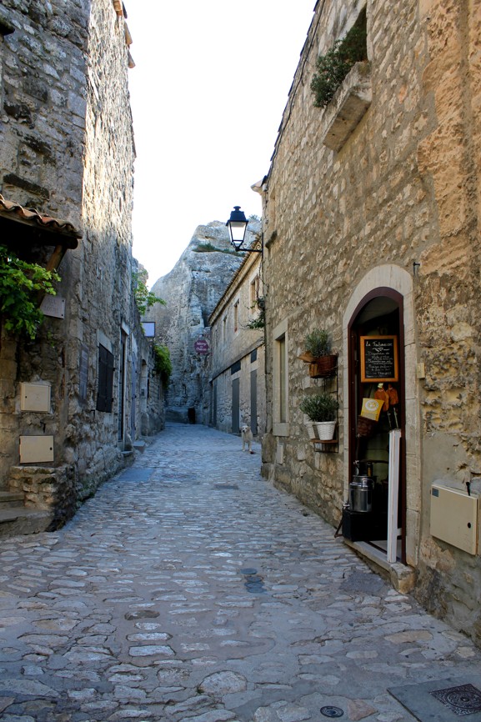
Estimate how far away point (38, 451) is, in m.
5.21
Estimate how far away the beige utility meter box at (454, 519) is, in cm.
292.2
